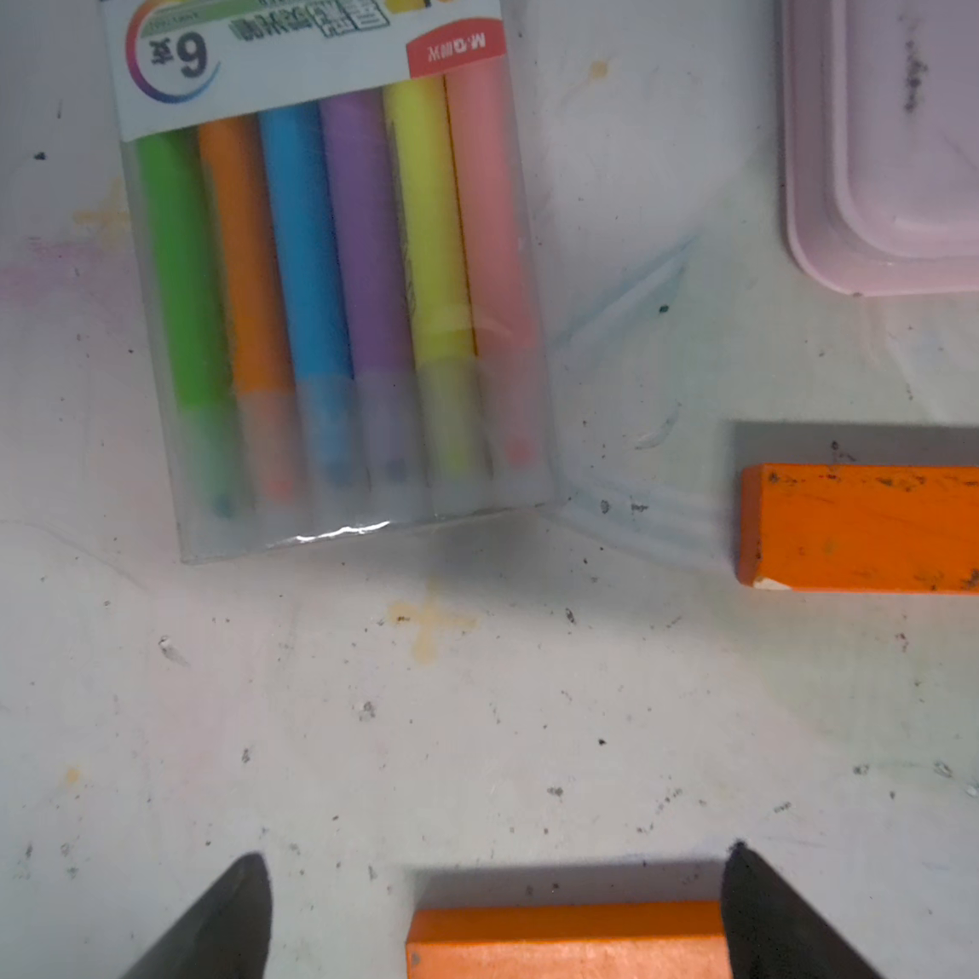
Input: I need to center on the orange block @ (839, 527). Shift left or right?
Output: right
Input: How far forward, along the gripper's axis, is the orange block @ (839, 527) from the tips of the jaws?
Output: about 0.062 m
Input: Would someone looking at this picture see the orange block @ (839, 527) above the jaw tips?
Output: yes
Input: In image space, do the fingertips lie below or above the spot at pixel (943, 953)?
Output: above
